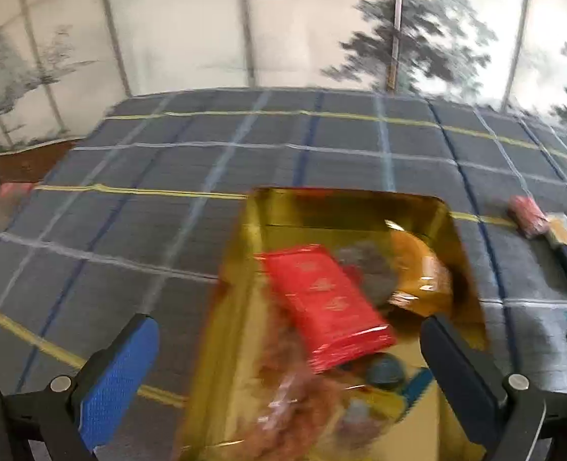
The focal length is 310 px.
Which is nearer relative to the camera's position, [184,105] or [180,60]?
[184,105]

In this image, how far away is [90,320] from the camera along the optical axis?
23.4 centimetres

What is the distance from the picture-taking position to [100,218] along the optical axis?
331 mm

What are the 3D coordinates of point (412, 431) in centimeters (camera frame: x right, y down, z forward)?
(8.5, 13.4, 16.3)

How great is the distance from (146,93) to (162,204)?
3.146 ft

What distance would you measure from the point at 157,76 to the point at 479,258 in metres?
1.168

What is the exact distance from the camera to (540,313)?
0.674ft

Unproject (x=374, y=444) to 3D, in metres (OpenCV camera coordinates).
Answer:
(0.058, 0.139, 0.161)

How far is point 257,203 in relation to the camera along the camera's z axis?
0.271 metres

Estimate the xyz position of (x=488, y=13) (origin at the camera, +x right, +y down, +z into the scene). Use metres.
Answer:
(0.677, -0.719, 0.671)

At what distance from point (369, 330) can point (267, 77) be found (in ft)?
3.382

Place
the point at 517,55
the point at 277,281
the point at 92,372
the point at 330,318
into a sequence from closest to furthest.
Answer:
the point at 92,372
the point at 330,318
the point at 277,281
the point at 517,55

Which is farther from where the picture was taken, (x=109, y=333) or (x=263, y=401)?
(x=109, y=333)

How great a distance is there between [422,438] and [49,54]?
160.5cm

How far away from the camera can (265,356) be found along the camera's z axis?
19.4 cm

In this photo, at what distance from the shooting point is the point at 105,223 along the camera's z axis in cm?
32.3

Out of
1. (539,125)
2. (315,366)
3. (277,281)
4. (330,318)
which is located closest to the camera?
(315,366)

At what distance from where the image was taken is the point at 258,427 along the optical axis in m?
0.152

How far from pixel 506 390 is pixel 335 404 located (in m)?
0.120

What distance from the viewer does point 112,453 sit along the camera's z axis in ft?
0.509

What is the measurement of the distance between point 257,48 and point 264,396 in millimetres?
1046

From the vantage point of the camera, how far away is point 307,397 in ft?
0.524

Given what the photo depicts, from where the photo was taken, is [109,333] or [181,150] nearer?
[109,333]
